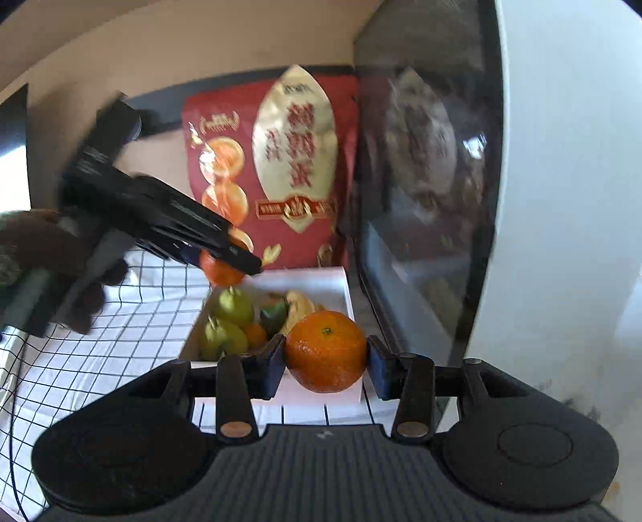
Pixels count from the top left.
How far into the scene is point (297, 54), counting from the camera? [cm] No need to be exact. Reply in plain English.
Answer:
41 centimeters from the camera.
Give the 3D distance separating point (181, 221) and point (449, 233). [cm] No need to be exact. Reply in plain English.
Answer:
About 19 centimeters.
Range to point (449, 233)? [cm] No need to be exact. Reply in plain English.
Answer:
Estimated at 20 centimeters.
